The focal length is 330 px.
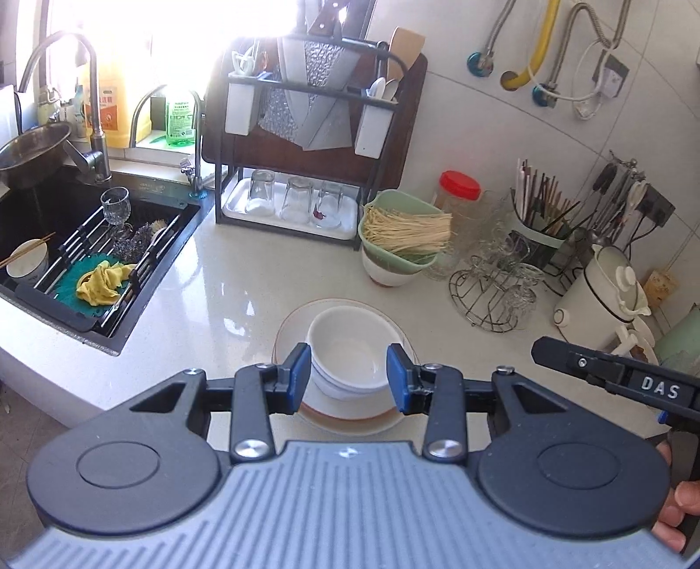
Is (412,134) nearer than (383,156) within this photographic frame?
No

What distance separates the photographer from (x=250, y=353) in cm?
44.3

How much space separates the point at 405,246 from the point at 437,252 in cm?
5.4

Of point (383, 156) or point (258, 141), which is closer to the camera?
point (383, 156)

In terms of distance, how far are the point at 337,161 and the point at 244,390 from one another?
586mm

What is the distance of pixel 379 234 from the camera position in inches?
21.26

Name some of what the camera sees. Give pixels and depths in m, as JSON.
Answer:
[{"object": "glazed plate", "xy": [350, 418], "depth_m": 0.356}]

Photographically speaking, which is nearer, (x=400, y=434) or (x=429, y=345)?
(x=400, y=434)

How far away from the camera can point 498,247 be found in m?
0.59

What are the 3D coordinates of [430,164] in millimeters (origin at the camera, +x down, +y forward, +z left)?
(-265, 681, -178)

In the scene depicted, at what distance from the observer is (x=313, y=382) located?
370mm

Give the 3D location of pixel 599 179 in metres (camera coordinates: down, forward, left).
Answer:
(-0.247, 0.593, -0.602)

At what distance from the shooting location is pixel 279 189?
65.2 cm

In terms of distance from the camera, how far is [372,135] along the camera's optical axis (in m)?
0.50

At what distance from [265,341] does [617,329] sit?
695 mm

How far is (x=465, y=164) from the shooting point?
0.67m

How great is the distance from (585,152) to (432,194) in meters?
0.42

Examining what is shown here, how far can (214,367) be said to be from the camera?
0.41 metres
